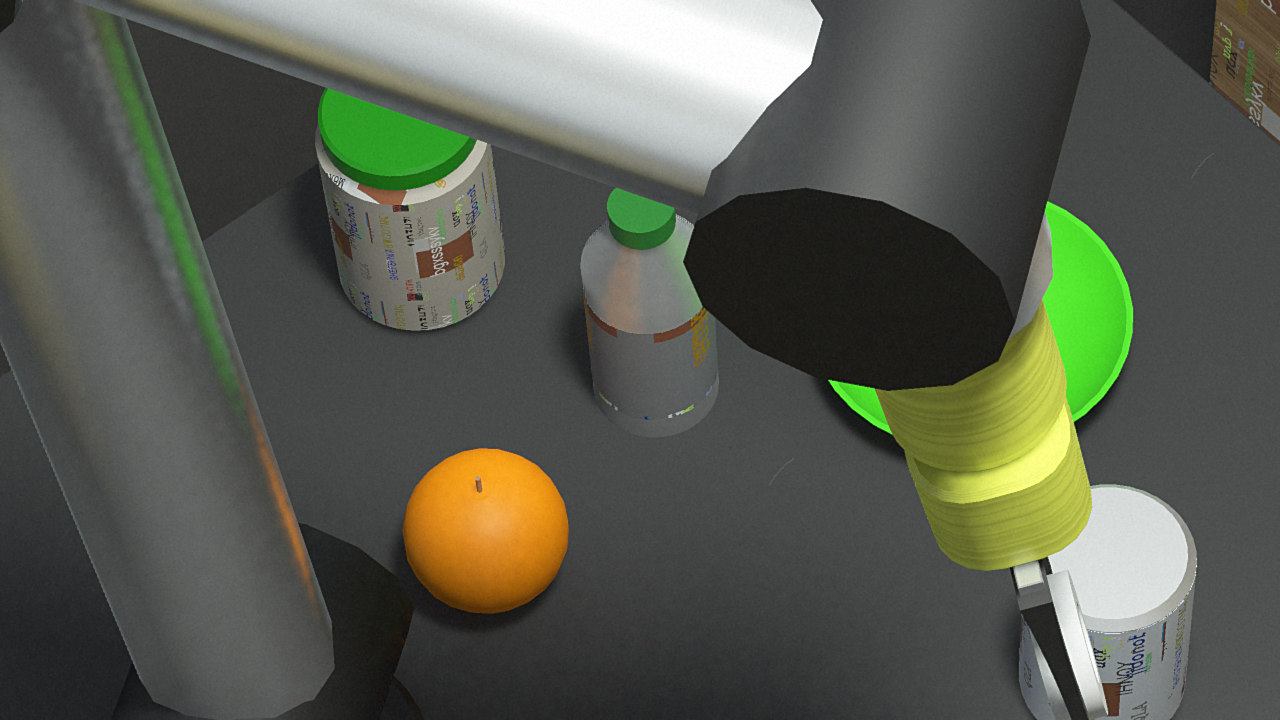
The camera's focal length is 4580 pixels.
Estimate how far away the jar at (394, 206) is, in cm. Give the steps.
Physical size ~ 7.8 cm
Opposite edges: (328, 215), (496, 193)
Apparent size = sqrt((496 - 328)**2 + (215 - 193)**2) = 169 px
Distance from the camera = focal length * physical size / apparent size = 4580 * 7.8 / 169 = 211.4 cm
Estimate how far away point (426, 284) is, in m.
2.135
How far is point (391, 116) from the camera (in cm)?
208.5
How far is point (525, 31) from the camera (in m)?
1.448
